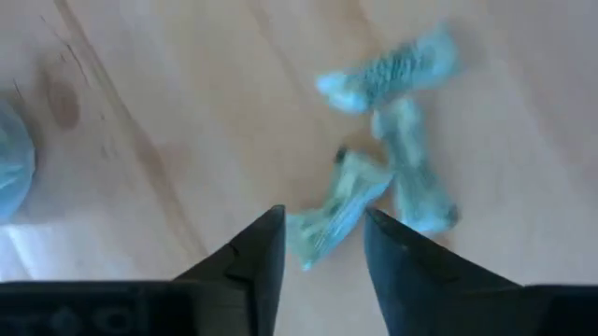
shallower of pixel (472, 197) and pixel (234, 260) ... pixel (234, 260)
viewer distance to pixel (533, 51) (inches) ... 5.5
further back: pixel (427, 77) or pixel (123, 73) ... pixel (123, 73)
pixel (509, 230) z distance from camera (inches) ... 5.6
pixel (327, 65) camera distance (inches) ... 5.8
